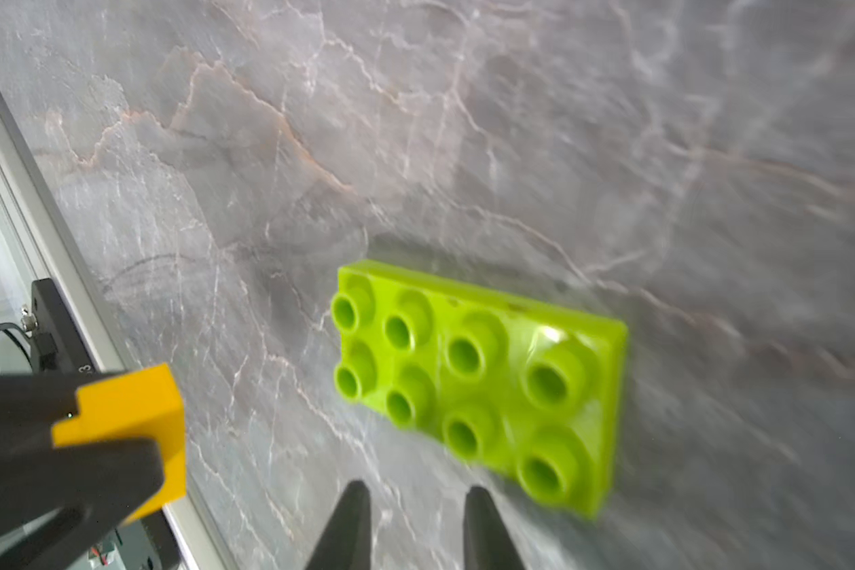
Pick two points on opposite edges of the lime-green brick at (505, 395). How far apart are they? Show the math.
Real size ≈ 5.9 cm
Edge pixels: (341, 355), (618, 423)
Apparent size = √((618 − 341)² + (423 − 355)²) = 285 px
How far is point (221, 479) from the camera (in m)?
0.194
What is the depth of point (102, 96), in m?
0.204
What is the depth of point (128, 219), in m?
0.211
